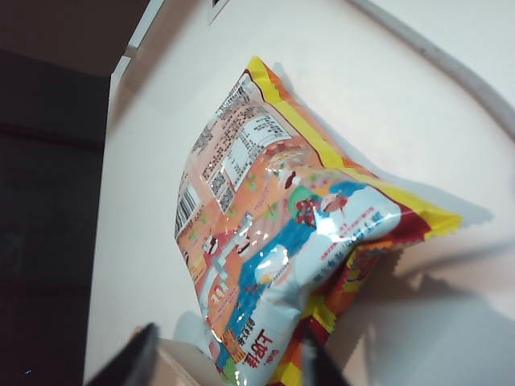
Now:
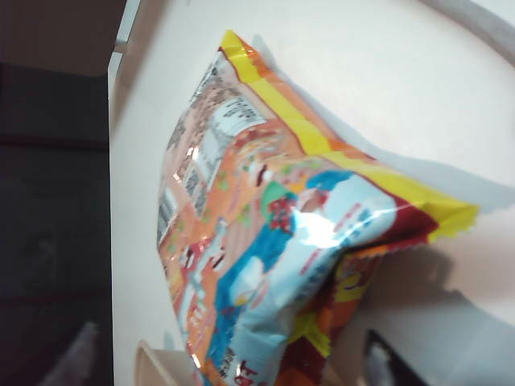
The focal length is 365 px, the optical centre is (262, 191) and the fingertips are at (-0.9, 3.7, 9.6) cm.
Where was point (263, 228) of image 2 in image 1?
[290, 222]
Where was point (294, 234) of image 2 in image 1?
[318, 227]
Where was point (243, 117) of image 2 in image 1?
[272, 132]
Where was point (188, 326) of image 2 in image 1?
[209, 302]
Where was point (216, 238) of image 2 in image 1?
[242, 229]
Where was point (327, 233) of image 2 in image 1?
[345, 228]
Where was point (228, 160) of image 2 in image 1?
[258, 165]
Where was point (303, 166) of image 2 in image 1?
[326, 176]
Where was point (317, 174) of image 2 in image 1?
[338, 183]
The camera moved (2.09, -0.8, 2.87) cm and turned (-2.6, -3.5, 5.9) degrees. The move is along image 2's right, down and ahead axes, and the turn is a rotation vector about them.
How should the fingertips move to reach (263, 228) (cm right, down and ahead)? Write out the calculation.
In image 1: (290, 222)
Lens distortion: small
Without the rotation = (290, 222) rotated by (2.6, 3.5, -5.9) degrees = (315, 201)
Shift in x = 315 - 263 = 52 px
Pixels from centre = 315 - 262 = 53 px
Depth = (focal length · move right - pixels from centre · move ahead) / shift = (365 · 2.09 - 53 · 2.87) / 52 = (762.85 - 152.11) / 52 = 610.74 / 52 = 11.7 cm
Right of the camera = (x - centre x) · depth / focal length = (263 - 262) · 11.7 / 365 = 0.0 cm
Down from the camera = (y - centre y) · depth / focal length = (228 - 191) · 11.7 / 365 = 1.2 cm
From the fingertips = (right, down, depth) - fingertips = (0.0, 1.2, 11.7) - (-0.9, 3.7, 9.6) = (0.9, -2.5, 2.1) cm
Between the fingers? no
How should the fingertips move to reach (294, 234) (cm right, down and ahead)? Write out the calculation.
In image 1: (318, 227)
Lens distortion: small
Without the rotation = (318, 227) rotated by (2.6, 3.5, -5.9) degrees = (343, 204)
Shift in x = 343 - 294 = 49 px
Pixels from centre = 343 - 262 = 81 px
Depth = (focal length · move right - pixels from centre · move ahead) / shift = (365 · 2.09 - 81 · 2.87) / 49 = (762.85 - 232.47) / 49 = 530.38 / 49 = 10.8 cm
Right of the camera = (x - centre x) · depth / focal length = (294 - 262) · 10.8 / 365 = 0.9 cm
Down from the camera = (y - centre y) · depth / focal length = (234 - 191) · 10.8 / 365 = 1.3 cm
From the fingertips = (right, down, depth) - fingertips = (0.9, 1.3, 10.8) - (-0.9, 3.7, 9.6) = (1.8, -2.4, 1.2) cm
Between the fingers? no
